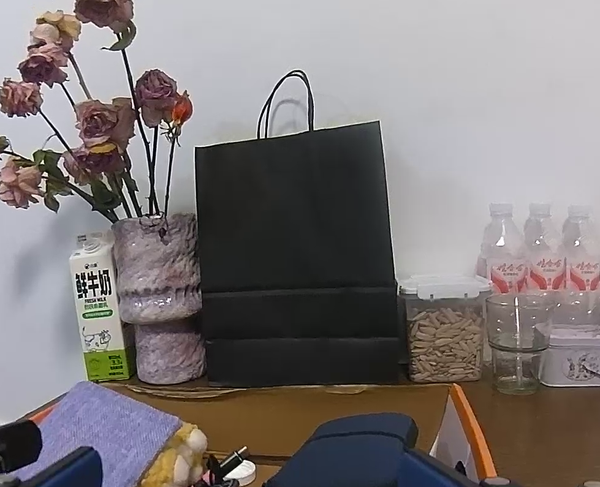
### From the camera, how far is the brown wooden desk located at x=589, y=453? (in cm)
Somewhere near 31.5 cm.

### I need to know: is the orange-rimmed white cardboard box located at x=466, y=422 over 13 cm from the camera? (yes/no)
yes

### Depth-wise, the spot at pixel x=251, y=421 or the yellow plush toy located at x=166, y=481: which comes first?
Pretty sure it's the yellow plush toy located at x=166, y=481.

